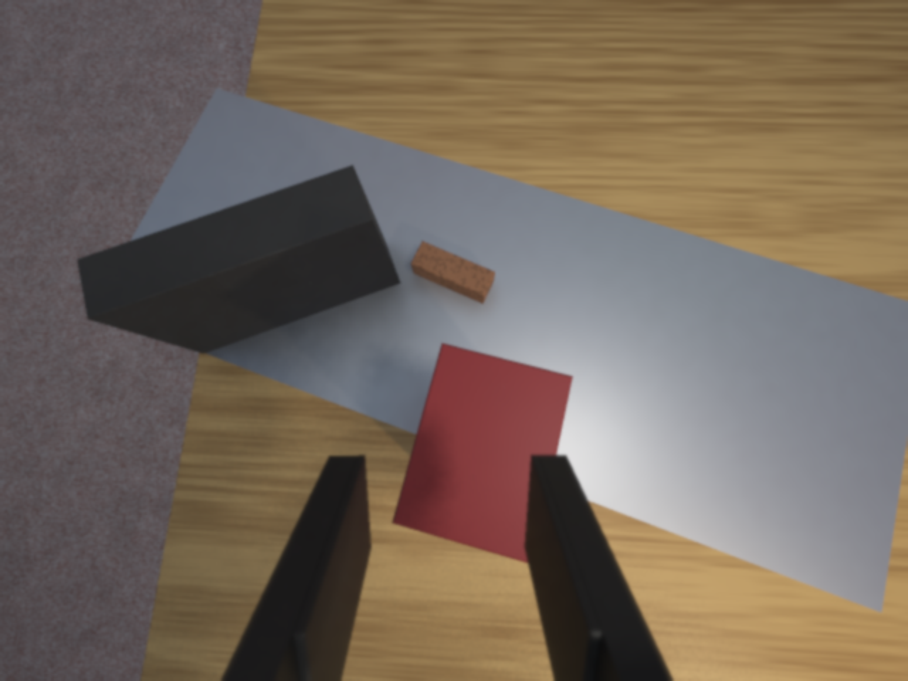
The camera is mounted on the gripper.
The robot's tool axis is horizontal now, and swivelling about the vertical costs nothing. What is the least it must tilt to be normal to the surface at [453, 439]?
90 degrees
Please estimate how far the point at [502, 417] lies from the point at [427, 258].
0.195 metres
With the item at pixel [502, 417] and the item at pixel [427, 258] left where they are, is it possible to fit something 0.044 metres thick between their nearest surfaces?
yes
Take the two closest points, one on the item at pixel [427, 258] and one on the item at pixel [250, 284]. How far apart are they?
0.013 metres
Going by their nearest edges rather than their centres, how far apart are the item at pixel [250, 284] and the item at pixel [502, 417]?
0.096 metres
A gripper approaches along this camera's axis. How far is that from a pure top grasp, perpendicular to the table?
13 degrees
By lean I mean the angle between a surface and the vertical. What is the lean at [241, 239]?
90 degrees
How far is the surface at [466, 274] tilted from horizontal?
0 degrees
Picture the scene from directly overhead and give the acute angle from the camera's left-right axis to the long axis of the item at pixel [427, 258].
25 degrees
